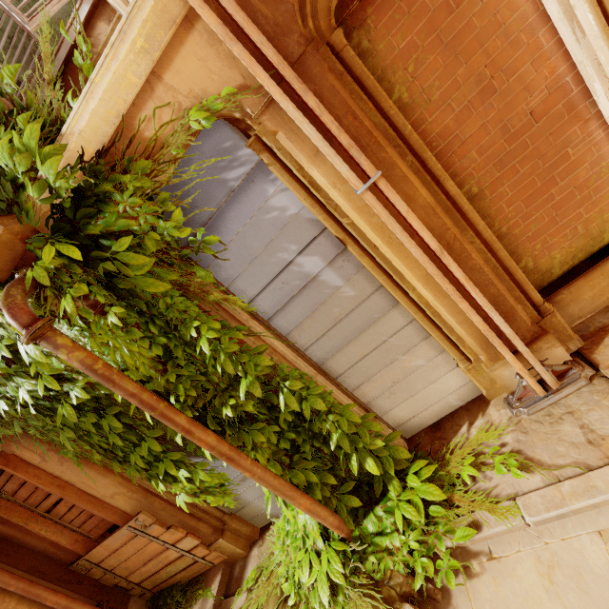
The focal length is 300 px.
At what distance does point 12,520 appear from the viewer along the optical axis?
469 cm

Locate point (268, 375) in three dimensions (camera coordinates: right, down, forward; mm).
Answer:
(-373, 741, 3182)

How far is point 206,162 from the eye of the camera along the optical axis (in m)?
2.59

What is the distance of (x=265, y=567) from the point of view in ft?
13.8

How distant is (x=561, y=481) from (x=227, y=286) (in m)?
3.44

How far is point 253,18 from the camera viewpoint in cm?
205

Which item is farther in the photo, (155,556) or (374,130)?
(155,556)

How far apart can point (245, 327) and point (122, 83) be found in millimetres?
2128

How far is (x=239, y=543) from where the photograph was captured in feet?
15.7

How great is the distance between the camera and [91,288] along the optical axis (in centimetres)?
267

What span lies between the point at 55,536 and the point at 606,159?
865cm

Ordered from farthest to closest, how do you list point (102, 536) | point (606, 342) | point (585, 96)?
point (102, 536) → point (606, 342) → point (585, 96)

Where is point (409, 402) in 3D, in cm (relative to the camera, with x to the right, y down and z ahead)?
(130, 121, 376)

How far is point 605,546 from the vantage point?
2195mm

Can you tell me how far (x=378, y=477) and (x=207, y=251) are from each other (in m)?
3.08

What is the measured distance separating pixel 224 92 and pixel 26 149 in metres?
1.69

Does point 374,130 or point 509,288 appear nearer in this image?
point 374,130

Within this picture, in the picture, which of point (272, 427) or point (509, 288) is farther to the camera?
point (272, 427)

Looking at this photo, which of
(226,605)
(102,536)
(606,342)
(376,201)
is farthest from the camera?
(102,536)

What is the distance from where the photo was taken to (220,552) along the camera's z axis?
479 centimetres

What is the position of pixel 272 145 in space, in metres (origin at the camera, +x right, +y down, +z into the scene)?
(-0.26, -1.29, 2.46)

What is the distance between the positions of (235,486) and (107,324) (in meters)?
3.17

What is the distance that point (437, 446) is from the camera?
362 cm
